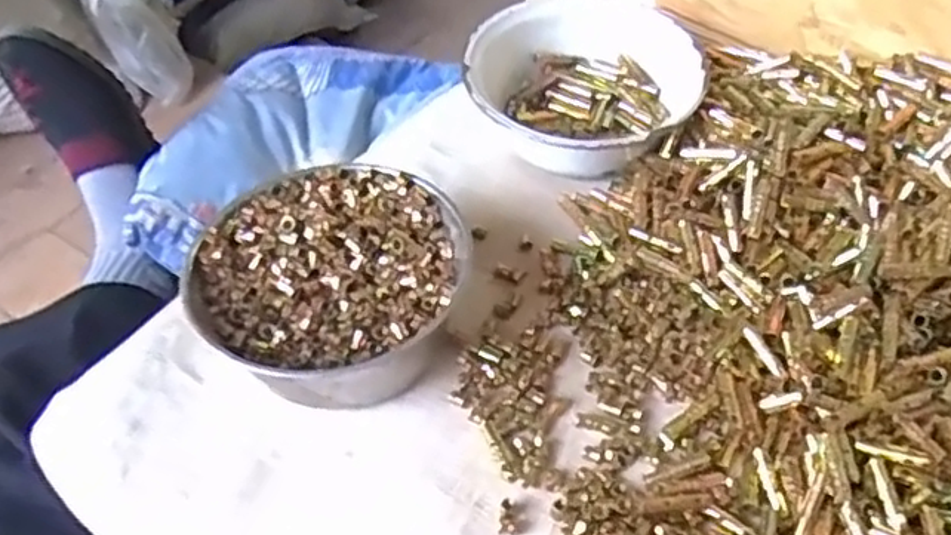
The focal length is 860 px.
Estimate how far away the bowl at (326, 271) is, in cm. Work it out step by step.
Edges: (180, 282), (467, 282)
Physical span ~ 17.6 cm
Span in pixels = 467 - 180 = 287 px
Distance = focal length * physical span / span in pixels = 860 * 17.6 / 287 = 52.7 cm
